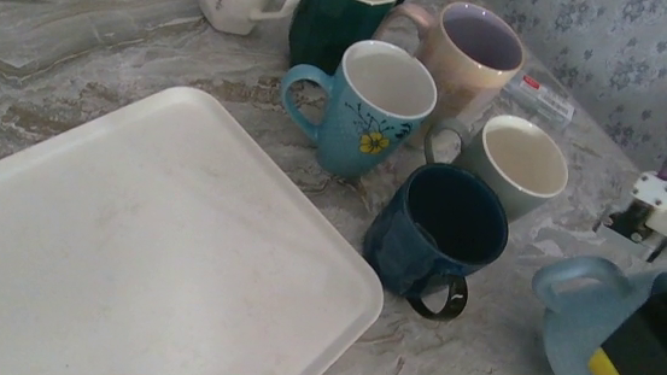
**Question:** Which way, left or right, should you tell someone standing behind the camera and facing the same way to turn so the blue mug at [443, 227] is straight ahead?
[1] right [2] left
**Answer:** [1] right

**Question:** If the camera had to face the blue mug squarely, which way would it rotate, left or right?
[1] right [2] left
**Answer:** [1] right

